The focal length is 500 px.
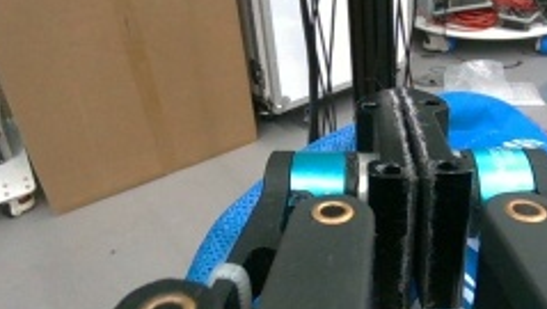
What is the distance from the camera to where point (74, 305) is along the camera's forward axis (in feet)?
4.663

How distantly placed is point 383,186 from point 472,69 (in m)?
2.402

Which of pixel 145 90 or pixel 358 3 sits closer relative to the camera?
pixel 358 3

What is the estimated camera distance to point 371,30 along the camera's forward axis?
1117 mm

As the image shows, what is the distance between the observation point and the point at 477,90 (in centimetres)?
210.5

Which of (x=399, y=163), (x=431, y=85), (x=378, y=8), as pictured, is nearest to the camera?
(x=399, y=163)

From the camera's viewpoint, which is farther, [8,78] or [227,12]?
[227,12]

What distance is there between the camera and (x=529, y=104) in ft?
6.492

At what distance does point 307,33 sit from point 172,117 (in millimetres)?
846

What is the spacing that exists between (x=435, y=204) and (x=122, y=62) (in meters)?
1.619

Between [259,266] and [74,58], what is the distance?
159.6cm

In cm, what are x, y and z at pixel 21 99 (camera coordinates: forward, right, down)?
(152.9, -71.1, -16.2)

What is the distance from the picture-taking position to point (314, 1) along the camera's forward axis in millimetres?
997

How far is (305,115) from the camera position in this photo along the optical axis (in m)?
2.073

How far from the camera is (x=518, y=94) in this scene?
205.6 centimetres

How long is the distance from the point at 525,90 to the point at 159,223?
5.319ft

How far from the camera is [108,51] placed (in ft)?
5.143

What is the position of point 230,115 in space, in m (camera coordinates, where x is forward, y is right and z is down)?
(1.842, -0.150, -0.144)

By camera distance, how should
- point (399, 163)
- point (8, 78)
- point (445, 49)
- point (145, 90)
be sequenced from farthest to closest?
point (445, 49) → point (145, 90) → point (8, 78) → point (399, 163)

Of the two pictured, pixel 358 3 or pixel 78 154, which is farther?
pixel 78 154

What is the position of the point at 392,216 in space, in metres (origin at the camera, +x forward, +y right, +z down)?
(0.087, 0.021, 0.011)

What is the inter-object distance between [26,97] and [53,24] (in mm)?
228

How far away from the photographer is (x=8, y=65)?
147.2cm
